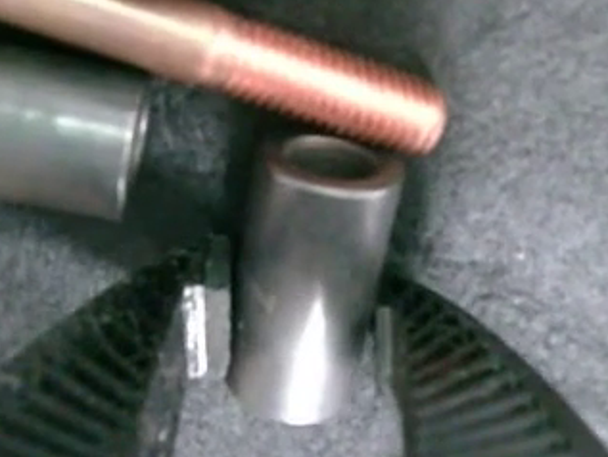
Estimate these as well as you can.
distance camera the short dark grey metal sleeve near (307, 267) 119 mm
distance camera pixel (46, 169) 122 mm
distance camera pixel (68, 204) 126 mm
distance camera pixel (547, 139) 139 mm
